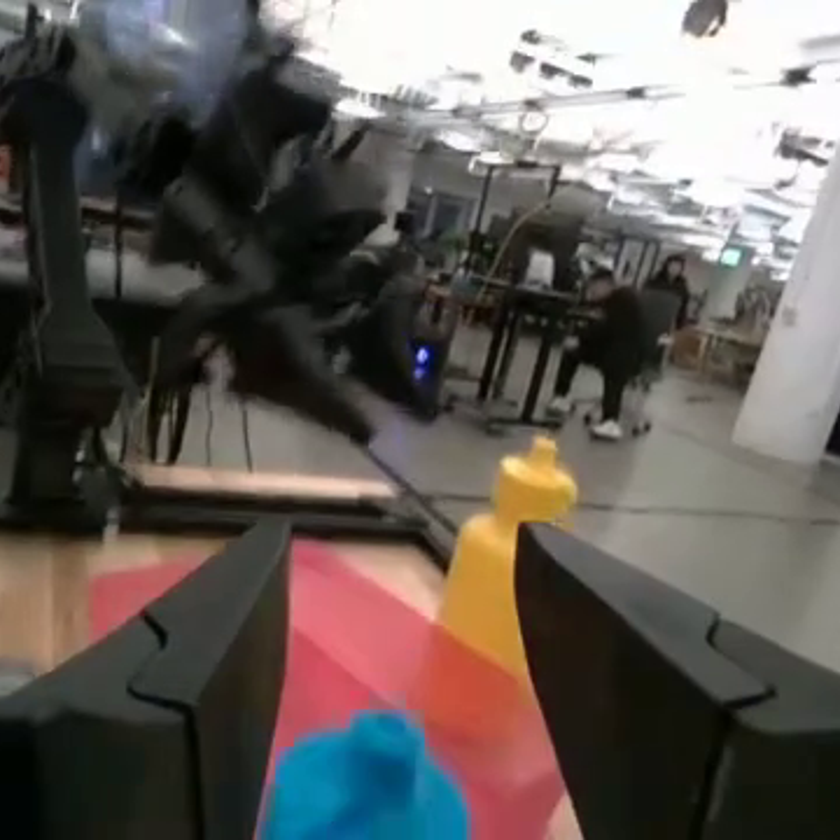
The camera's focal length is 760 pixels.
Wedging a spacer between the yellow bottle @ (535, 493) and the blue bottle @ (365, 789), should it be placed just right or left of the blue bottle @ (365, 789) in the image?
Answer:
Right
In pixel coordinates, is x of the yellow bottle @ (535, 493) minus x of the blue bottle @ (365, 789) negative or positive?
Answer:
Positive
